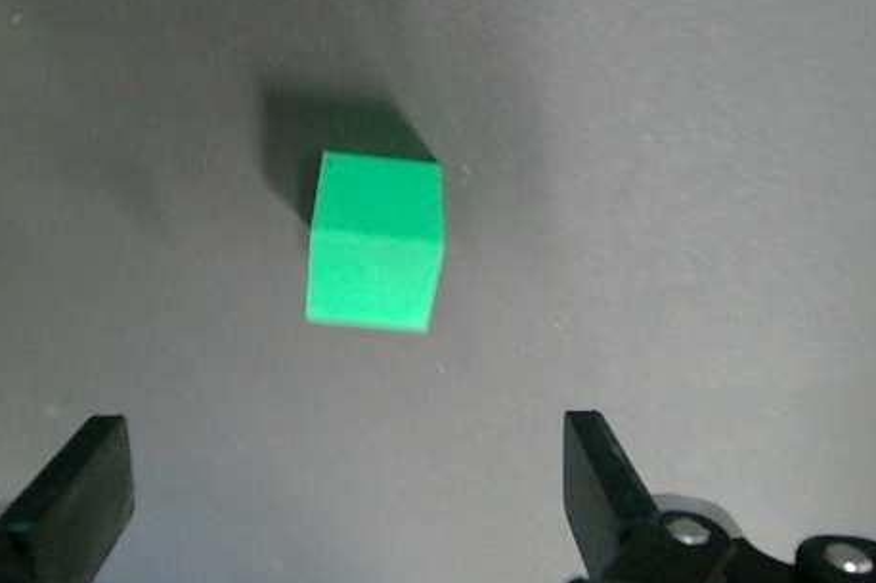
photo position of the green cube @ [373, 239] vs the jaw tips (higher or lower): higher
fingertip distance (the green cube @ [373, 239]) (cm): 5.4
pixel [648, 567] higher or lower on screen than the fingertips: lower
